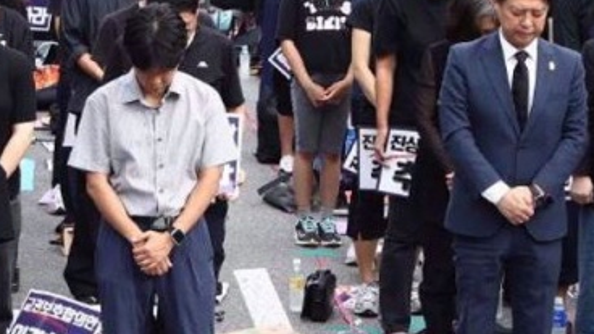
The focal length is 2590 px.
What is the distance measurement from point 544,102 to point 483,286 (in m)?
0.80

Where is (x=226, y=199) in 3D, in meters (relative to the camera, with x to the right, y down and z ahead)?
(-0.29, 0.14, 10.91)

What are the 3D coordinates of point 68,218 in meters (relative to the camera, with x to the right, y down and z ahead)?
(-1.21, 0.27, 13.69)

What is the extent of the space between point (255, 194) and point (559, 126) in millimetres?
5001

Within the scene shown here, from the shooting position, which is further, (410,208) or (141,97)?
(410,208)

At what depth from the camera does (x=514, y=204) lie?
34.5 ft

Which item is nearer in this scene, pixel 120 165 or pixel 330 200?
pixel 120 165

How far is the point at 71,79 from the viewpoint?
12720mm

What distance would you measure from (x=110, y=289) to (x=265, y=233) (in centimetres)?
450

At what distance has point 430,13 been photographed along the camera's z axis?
12319 millimetres

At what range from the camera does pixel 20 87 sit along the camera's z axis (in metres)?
11.2

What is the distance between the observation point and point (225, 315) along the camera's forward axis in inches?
508

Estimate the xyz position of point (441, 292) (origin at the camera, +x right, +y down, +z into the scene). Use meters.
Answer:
(0.65, 0.56, 11.70)

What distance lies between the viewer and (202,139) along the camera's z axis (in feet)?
33.2

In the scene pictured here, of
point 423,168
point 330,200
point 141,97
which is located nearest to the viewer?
point 141,97

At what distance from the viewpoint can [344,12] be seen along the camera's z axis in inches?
557

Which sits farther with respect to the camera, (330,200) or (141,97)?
(330,200)

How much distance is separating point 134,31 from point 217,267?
1708mm

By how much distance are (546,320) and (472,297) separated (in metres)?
0.32

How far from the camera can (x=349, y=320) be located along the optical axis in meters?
12.8

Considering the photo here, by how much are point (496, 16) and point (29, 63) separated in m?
2.06

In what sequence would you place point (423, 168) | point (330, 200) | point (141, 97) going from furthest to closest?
point (330, 200) → point (423, 168) → point (141, 97)

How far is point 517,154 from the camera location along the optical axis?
1068cm
